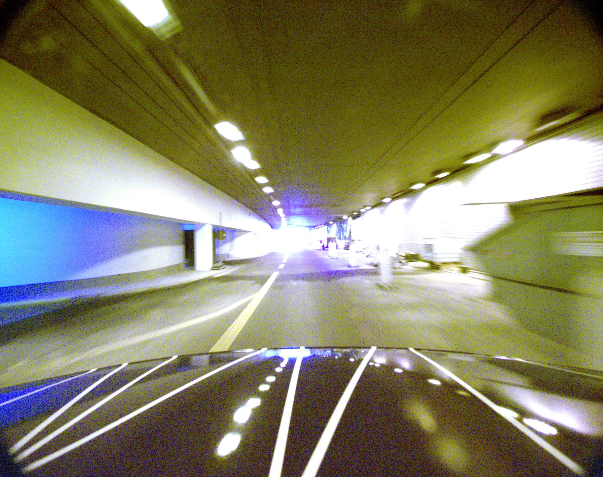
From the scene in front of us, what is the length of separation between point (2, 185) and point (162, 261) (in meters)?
6.44

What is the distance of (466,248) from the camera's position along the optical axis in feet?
29.9

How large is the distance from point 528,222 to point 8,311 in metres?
11.7

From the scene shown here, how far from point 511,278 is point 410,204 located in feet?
37.2

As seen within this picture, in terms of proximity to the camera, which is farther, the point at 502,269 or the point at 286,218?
the point at 286,218

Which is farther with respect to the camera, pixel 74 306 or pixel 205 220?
pixel 205 220

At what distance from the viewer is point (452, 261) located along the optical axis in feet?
29.9

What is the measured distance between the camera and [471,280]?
7649mm

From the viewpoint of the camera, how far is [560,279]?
281cm

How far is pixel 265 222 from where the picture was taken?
102 feet

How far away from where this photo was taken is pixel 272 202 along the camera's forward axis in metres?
15.4

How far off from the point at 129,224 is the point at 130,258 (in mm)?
1258

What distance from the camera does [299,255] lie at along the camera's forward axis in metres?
20.8

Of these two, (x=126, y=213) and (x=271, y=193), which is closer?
(x=126, y=213)

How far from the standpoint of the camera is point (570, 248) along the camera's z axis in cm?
269

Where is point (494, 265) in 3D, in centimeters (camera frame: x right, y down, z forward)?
(343, 45, 379)

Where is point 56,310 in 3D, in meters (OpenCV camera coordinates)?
(-6.72, 1.90, 5.79)

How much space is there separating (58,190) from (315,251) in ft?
72.6

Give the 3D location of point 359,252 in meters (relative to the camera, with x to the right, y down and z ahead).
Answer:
(5.80, 1.20, 21.49)

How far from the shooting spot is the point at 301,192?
12.4 metres

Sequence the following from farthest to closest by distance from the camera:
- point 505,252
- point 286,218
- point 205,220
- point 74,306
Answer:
point 286,218 > point 205,220 > point 74,306 > point 505,252

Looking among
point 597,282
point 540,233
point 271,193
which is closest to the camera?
point 597,282

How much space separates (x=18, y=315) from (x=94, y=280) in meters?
1.74
